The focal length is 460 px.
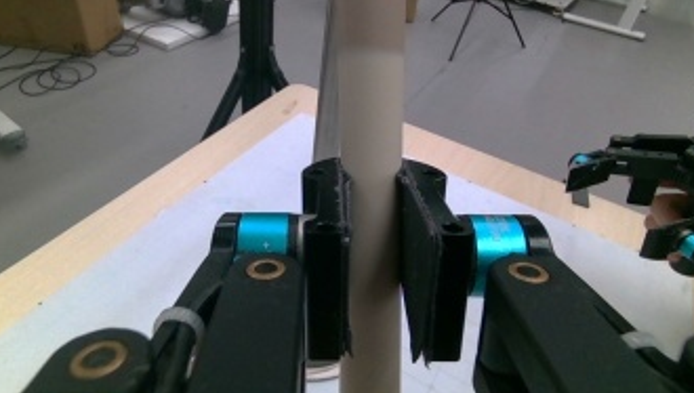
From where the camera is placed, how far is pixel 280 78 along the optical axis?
1493 mm

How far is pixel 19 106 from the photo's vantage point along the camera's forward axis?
1.622 meters

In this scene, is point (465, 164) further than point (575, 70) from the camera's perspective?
No

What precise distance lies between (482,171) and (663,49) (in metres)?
3.094

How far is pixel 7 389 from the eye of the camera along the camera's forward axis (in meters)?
0.326

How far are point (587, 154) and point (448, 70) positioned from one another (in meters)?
2.069

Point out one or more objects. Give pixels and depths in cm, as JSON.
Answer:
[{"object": "handle", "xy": [371, 135], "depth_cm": 8.6}]

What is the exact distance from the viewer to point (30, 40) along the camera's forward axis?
6.326ft

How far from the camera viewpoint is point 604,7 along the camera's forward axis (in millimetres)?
3434

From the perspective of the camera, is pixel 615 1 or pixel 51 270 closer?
pixel 51 270

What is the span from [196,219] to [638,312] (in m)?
0.450

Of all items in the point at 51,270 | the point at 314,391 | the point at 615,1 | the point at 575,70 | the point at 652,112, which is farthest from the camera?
the point at 615,1

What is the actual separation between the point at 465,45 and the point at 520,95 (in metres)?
0.574

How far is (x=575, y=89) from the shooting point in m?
2.324

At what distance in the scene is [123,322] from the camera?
0.377 metres

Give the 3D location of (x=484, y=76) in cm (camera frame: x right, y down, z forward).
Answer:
(69.3, -60.7, 231.3)

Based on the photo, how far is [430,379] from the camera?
14.82 inches

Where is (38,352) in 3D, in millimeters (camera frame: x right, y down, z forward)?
(-241, 122, 349)
